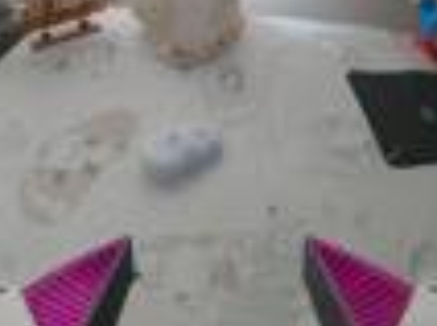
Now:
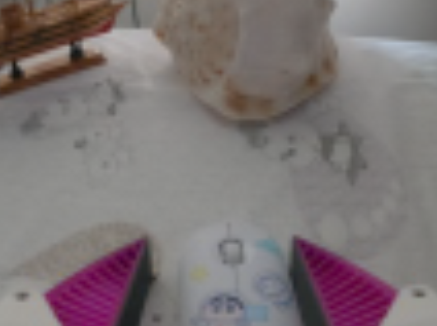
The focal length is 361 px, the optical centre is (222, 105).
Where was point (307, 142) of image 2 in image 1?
[212, 75]
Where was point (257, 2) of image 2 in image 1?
[189, 1]
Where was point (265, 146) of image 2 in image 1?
[190, 76]
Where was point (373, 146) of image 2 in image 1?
[250, 79]
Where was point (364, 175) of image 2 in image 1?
[240, 92]
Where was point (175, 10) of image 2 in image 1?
[145, 2]
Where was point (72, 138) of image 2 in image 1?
[87, 71]
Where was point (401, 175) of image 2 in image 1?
[262, 94]
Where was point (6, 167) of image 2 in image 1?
[50, 87]
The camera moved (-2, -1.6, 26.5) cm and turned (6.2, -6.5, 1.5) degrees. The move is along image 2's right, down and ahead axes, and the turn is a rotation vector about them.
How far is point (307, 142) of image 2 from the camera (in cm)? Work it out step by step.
In image 1: (212, 75)
Lens distortion: small
Without the rotation = (212, 75) rotated by (-6.2, 6.5, -1.5) degrees = (253, 114)
Parallax in x = 253 − 307 = -54 px
Pixels from centre = 253 − 222 = 31 px
Depth = (focal length × move right − pixels from centre × move ahead) / parallax = (361 × (-2) − 31 × 26.5) / (-54) = (-722 − 821.5) / (-54) = -1543.5 / (-54) = 28.6 cm
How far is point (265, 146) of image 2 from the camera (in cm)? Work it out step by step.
In image 1: (190, 76)
Lens distortion: small
Without the rotation = (190, 76) rotated by (-6.2, 6.5, -1.5) degrees = (231, 116)
Parallax in x = 231 − 265 = -34 px
Pixels from centre = 231 − 222 = 9 px
Depth = (focal length × move right − pixels from centre × move ahead) / parallax = (361 × (-2) − 9 × 26.5) / (-34) = (-722 − 238.5) / (-34) = -960.5 / (-34) = 28.2 cm
